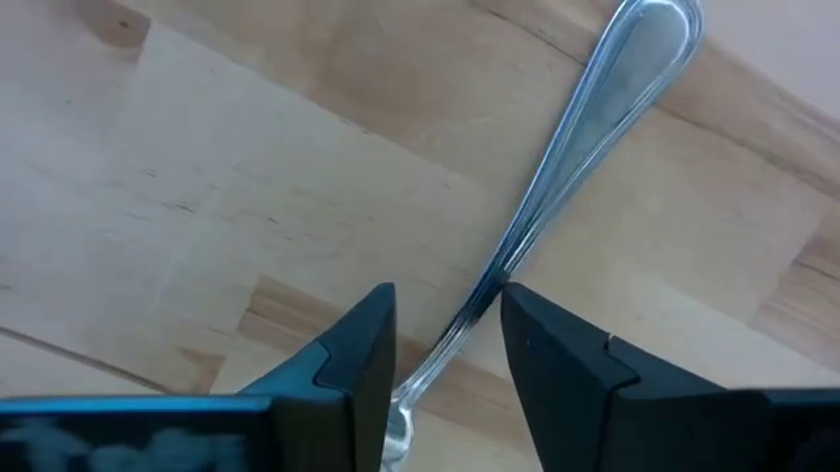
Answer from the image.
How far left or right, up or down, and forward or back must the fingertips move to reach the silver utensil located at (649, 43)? 4.4 centimeters right; 6.2 centimeters up; 1.4 centimeters forward
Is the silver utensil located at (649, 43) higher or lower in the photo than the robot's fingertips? higher
